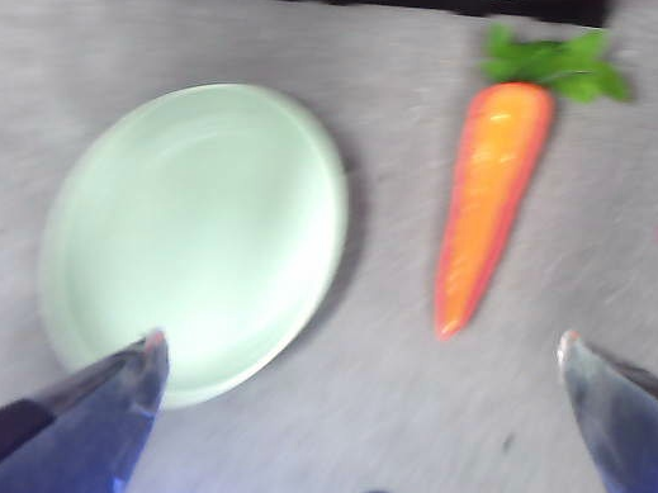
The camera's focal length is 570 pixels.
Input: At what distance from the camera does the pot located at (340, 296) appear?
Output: No pot visible
